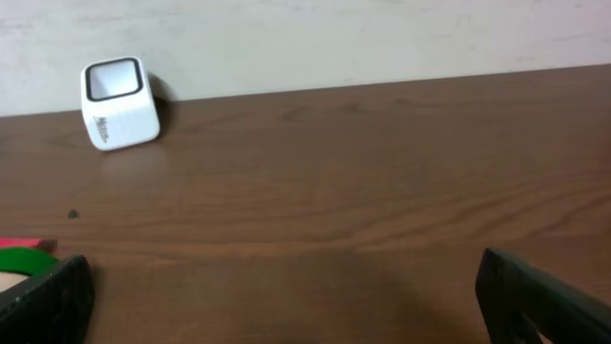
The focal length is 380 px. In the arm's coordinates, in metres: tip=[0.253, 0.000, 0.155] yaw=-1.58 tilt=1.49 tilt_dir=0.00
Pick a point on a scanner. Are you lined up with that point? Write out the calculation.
Scanner: at (120, 102)
Going straight down, the gripper lands: below the picture
Gap right in the picture ≈ -0.211 m
Gap up in the picture ≈ 0.371 m
Picture right, in the arm's axes = (cos(yaw), sin(yaw)) = (cos(-1.58), sin(-1.58)) = (-0.009, -1.000)
Picture up, in the arm's axes = (-sin(yaw), cos(yaw)) = (1.000, -0.009)
Move = gap right · picture right + gap up · picture up = -0.211 · (-0.009, -1.000) + 0.371 · (1.000, -0.009) = (0.373, 0.208) m
Goal = tip + move = (0.253, 0.000) + (0.373, 0.208) = (0.626, 0.208) m
Distance to move = √(0.373² + 0.208²) = 0.427 m
Lined up (within 0.02 m)? 0.427 ≥ 0.02, so no
